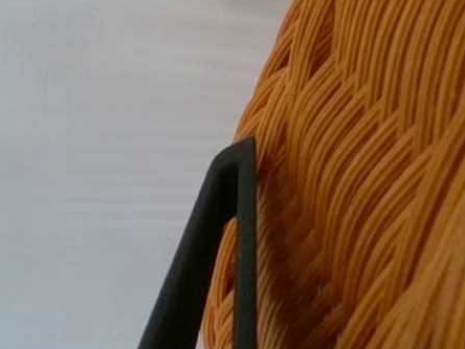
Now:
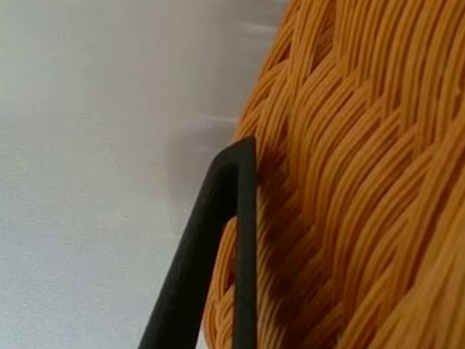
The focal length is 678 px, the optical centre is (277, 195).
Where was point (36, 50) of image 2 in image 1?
[179, 20]
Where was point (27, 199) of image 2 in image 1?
[169, 137]
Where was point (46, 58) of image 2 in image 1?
[185, 25]
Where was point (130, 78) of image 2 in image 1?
[239, 39]
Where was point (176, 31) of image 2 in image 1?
[269, 4]
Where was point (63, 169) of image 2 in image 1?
[194, 112]
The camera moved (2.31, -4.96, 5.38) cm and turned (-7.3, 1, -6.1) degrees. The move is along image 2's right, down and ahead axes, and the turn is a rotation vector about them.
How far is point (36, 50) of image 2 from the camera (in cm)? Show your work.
In image 1: (179, 20)
Lens distortion: small
Corrected for the turn = (179, 20) rotated by (7.3, -1, 6.1) degrees = (187, -87)
Disparity in x = 187 − 36 = 151 px
Pixels from centre = 187 − 277 = -90 px
Depth = (focal length × move right − pixels from centre × move ahead) ÷ disparity = (678 × 2.31 − (-90) × 5.38) ÷ 151 = (1566.18 − (-484.2)) ÷ 151 = 2050.38 ÷ 151 = 13.6 cm
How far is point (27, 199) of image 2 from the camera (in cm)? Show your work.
In image 1: (169, 137)
Lens distortion: small
Corrected for the turn = (169, 137) rotated by (7.3, -1, 6.1) degrees = (166, 36)
Disparity in y = 36 − 199 = -163 px
Pixels from centre = 36 − 195 = -159 px
Depth = (focal length × move down − pixels from centre × move ahead) ÷ disparity = (678 × (-4.96) − (-159) × 5.38) ÷ (-163) = (-3362.88 − (-855.42)) ÷ (-163) = -2507.46 ÷ (-163) = 15.4 cm
